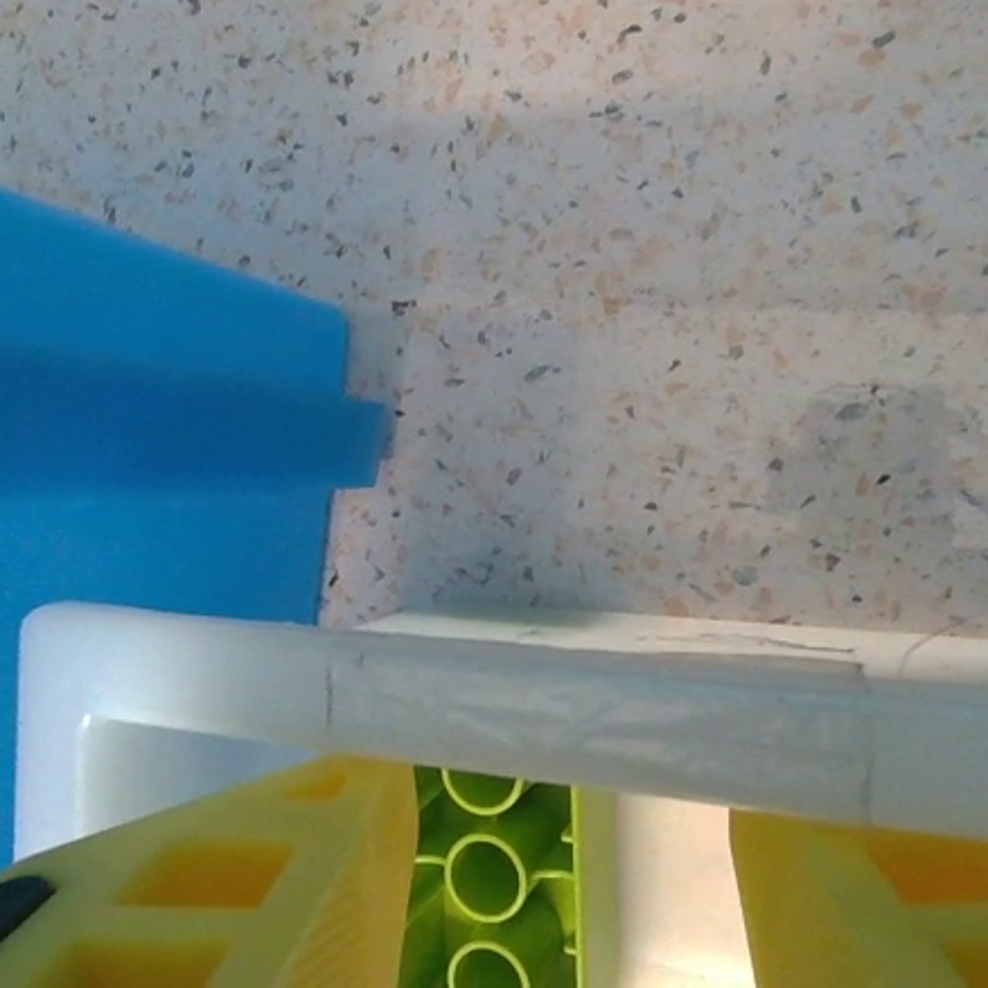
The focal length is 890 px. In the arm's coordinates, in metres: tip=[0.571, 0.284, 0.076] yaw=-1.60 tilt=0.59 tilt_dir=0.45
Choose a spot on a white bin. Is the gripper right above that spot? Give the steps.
White bin: at (623, 713)
Spot straight below the gripper: (672, 682)
Gap right in the picture ≈ 0.012 m, ignoring height (the point only appears left of the landing spot because of the viewpoint)
Gap up in the picture ≈ 0.012 m, ignoring height (the point only appears below the landing spot because of the viewpoint)
Picture right, in the arm's axes = (cos(yaw), sin(yaw)) = (cos(-1.60), sin(-1.60)) = (-0.029, -1.000)
Picture up, in the arm's axes = (-sin(yaw), cos(yaw)) = (1.000, -0.029)
Move = gap right · picture right + gap up · picture up = 0.012 · (-0.029, -1.000) + 0.012 · (1.000, -0.029) = (0.012, -0.012) m
New position = tip + move = (0.571, 0.284) + (0.012, -0.012) = (0.583, 0.272) m
Distance to move = √(0.012² + (-0.012)²) = 0.017 m
Lined up (within 0.02 m)? 0.017 < 0.02, so yes
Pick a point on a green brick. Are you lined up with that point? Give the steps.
Green brick: at (488, 876)
Spot straight below the gripper: (672, 682)
Gap right in the picture ≈ -0.023 m
Gap up in the picture ≈ -0.026 m
Picture right, in the arm's axes = (cos(yaw), sin(yaw)) = (cos(-1.60), sin(-1.60)) = (-0.029, -1.000)
Picture up, in the arm's axes = (-sin(yaw), cos(yaw)) = (1.000, -0.029)
Move = gap right · picture right + gap up · picture up = -0.023 · (-0.029, -1.000) + (-0.026) · (1.000, -0.029) = (-0.025, 0.024) m
New position = tip + move = (0.571, 0.284) + (-0.025, 0.024) = (0.546, 0.308) m
Distance to move = √((-0.025)² + 0.024²) = 0.035 m
Lined up (within 0.02 m)? 0.035 ≥ 0.02, so no
